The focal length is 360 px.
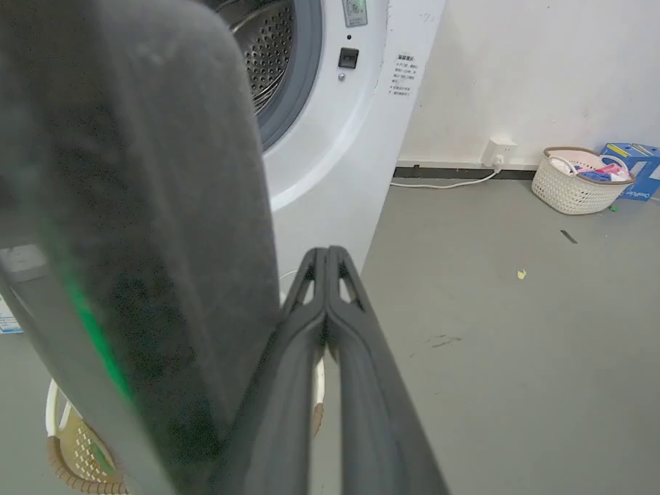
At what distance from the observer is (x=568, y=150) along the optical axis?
1282mm

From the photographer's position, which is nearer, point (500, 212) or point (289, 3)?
point (289, 3)

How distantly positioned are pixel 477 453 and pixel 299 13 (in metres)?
0.675

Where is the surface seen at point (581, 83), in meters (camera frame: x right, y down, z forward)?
(0.827, -0.541, 1.123)

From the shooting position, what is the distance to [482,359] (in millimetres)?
711

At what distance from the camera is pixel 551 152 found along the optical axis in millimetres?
1237

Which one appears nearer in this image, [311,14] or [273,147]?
[311,14]

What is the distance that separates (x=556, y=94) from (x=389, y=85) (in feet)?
3.351

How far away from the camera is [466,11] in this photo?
0.898 m

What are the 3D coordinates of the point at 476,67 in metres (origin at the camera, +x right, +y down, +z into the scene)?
(0.425, -0.526, 1.011)

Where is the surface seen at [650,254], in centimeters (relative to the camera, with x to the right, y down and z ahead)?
(101.6, 2.2, 108.9)

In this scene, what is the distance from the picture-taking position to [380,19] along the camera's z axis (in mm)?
384

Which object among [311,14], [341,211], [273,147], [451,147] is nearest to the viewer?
[311,14]

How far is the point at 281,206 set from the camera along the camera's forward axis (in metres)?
0.513

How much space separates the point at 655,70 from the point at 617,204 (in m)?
0.480

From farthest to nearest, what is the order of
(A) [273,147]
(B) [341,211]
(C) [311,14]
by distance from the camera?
(B) [341,211] → (A) [273,147] → (C) [311,14]

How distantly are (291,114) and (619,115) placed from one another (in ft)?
4.606

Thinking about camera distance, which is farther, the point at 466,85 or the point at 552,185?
the point at 552,185

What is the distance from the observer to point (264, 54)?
42.4 centimetres

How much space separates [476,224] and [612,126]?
75.1 centimetres

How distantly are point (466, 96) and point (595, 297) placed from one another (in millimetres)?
675

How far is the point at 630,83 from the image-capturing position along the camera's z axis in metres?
1.160

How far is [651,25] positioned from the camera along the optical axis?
1.033 m
